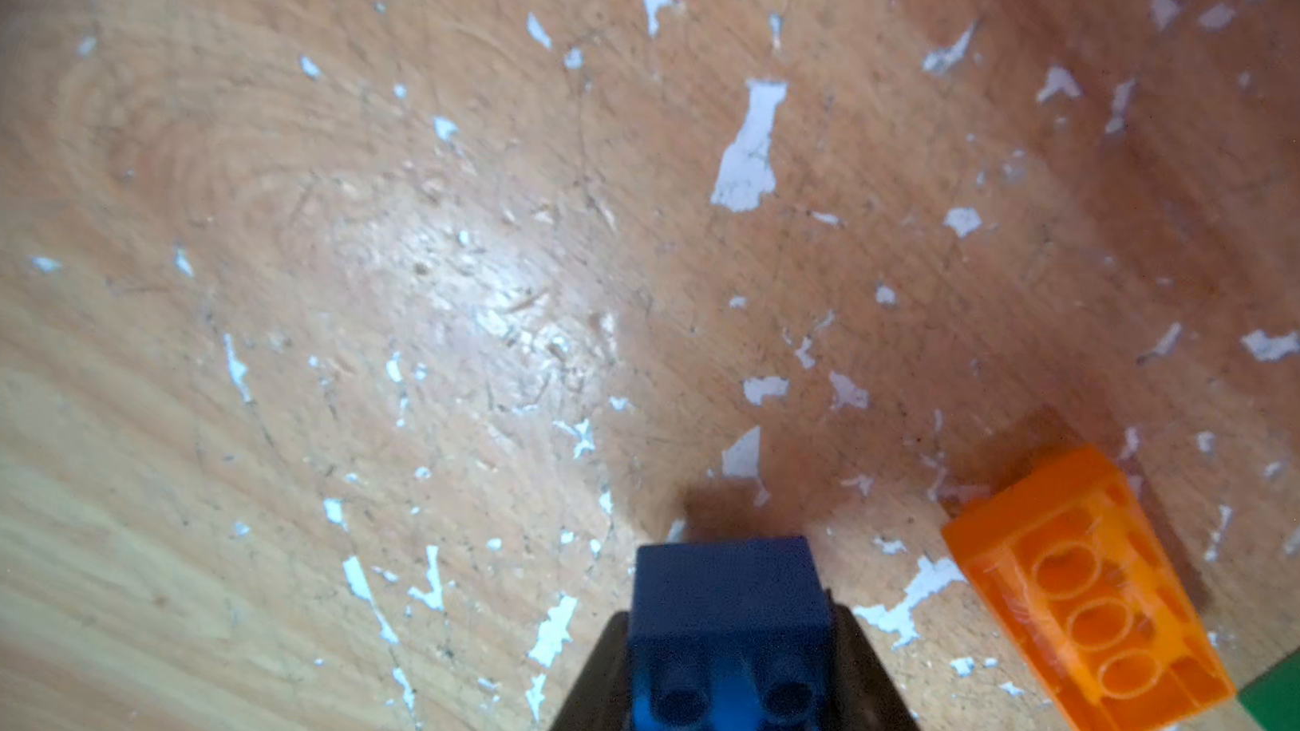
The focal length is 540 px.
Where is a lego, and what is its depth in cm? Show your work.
Location: (1058, 551)
Edges: (1017, 643), (1169, 563)
Apparent size = √((1169 - 1017)² + (643 - 563)²) = 172 px
Actual size ≈ 3.2 cm
Distance = focal length · actual size / apparent size = 540 · 3.2 / 172 = 10.0 cm
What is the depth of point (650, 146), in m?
0.087
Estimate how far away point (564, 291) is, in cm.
9.5
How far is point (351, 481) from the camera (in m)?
0.107
